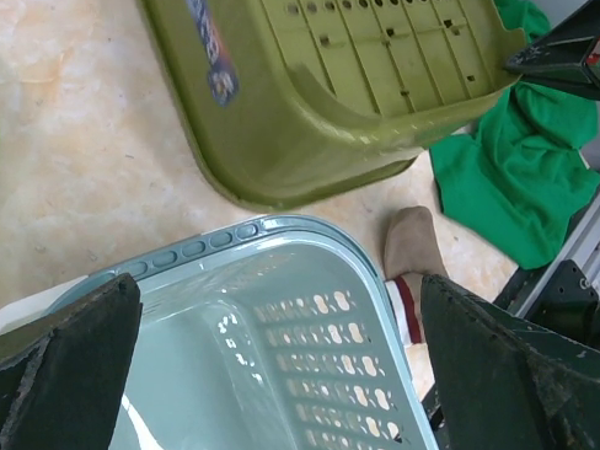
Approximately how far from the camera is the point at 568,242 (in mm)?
641

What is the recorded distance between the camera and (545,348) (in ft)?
0.294

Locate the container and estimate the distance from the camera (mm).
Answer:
(333, 53), 342 mm

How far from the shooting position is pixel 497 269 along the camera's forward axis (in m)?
0.575

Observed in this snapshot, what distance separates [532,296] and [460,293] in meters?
0.522

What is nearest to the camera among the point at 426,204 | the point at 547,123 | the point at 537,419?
the point at 537,419

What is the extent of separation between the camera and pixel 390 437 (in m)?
0.303

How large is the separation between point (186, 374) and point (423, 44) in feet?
1.072

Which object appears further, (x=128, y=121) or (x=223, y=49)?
(x=128, y=121)

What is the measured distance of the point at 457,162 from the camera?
0.566 m

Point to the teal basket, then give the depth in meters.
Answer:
(235, 235), 0.243 meters

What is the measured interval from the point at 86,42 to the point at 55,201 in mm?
146

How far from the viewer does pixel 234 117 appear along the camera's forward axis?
1.196 ft

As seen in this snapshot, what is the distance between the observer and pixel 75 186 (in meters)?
0.382

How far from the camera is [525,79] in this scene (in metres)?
0.397

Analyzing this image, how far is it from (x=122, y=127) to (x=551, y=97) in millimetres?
527

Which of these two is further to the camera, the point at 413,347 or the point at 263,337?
the point at 413,347

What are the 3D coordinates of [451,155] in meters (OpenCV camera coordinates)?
(0.176, -0.081, 0.567)

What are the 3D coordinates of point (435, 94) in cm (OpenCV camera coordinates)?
(10.5, -10.2, 37.7)
